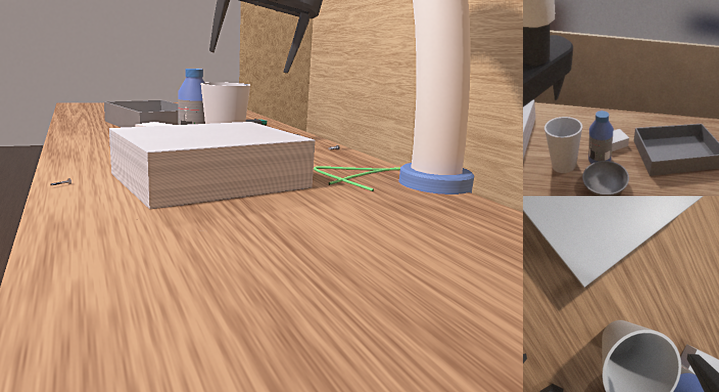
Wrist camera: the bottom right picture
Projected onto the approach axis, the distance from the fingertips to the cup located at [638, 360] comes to 9.5 cm.
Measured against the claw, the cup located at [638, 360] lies right.
